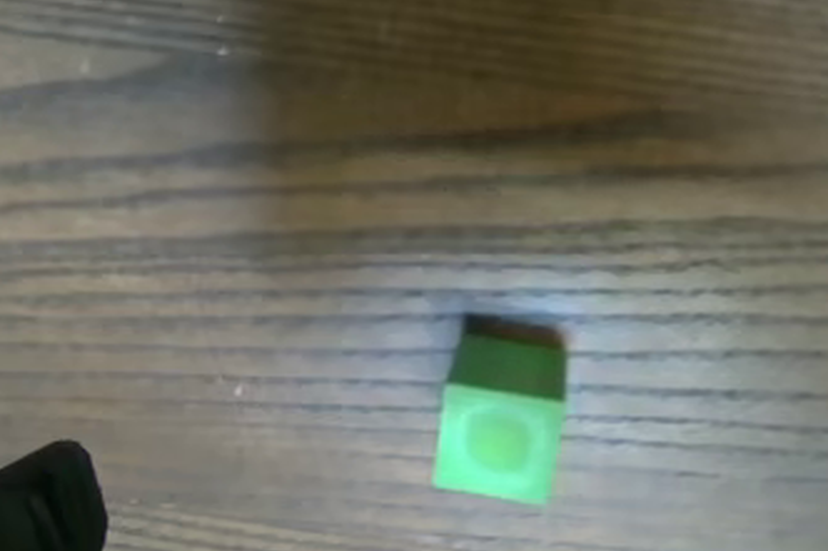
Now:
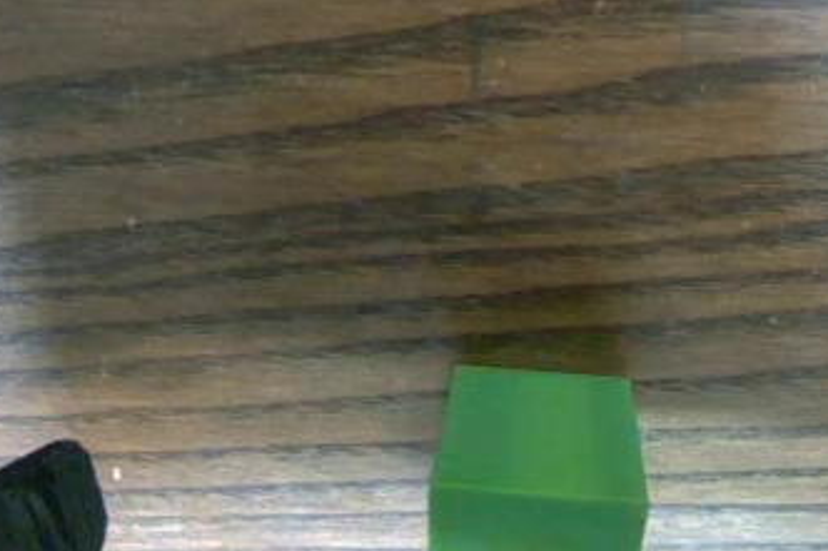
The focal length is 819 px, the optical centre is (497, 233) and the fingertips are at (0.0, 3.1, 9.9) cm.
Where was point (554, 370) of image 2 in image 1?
[522, 341]
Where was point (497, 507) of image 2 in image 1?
[484, 401]
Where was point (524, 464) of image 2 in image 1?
[501, 381]
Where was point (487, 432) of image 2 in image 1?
[479, 366]
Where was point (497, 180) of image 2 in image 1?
[496, 222]
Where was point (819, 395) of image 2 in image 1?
[680, 369]
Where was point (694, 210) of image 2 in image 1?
[609, 249]
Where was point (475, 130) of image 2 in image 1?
[487, 194]
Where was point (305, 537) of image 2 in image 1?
[354, 444]
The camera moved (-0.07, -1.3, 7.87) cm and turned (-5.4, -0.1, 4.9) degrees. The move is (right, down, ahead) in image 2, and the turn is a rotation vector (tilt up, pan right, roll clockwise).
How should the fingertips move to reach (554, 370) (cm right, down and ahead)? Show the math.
Same point in image 1: (522, 341)
Lens distortion: small
Corrected for the turn = (522, 341) rotated by (5.4, 0.1, -4.9) degrees = (529, 261)
Parallax in y = 261 - 370 = -109 px
Pixels from centre = 261 - 233 = 28 px
Depth = (focal length * move down - pixels from centre * move ahead) / parallax = (819 * (-1.3) - 28 * 7.87) / (-109) = (-1064.7 - 220.36) / (-109) = -1285.06 / (-109) = 11.8 cm
Right of the camera = (x - centre x) * depth / focal length = (554 - 497) * 11.8 / 819 = 0.8 cm
Down from the camera = (y - centre y) * depth / focal length = (370 - 233) * 11.8 / 819 = 2.0 cm
From the fingertips = (right, down, depth) - fingertips = (0.8, 2.0, 11.8) - (0.0, 3.1, 9.9) = (0.8, -1.1, 1.9) cm
Between the fingers? no
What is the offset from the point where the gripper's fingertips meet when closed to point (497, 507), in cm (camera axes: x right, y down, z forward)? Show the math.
Same point in image 1: (484, 401)
Lens distortion: small
Corrected for the turn = (484, 401) rotated by (5.4, 0.1, -4.9) degrees = (497, 322)
Parallax in y = 322 - 507 = -185 px
Pixels from centre = 322 - 233 = 89 px
Depth = (focal length * move down - pixels from centre * move ahead) / parallax = (819 * (-1.3) - 89 * 7.87) / (-185) = (-1064.7 - 700.43) / (-185) = -1765.13 / (-185) = 9.5 cm
Right of the camera = (x - centre x) * depth / focal length = (497 - 497) * 9.5 / 819 = 0.0 cm
Down from the camera = (y - centre y) * depth / focal length = (507 - 233) * 9.5 / 819 = 3.2 cm
From the fingertips = (right, down, depth) - fingertips = (0.0, 3.2, 9.5) - (0.0, 3.1, 9.9) = (0.0, 0.1, -0.4) cm
Between the fingers? yes
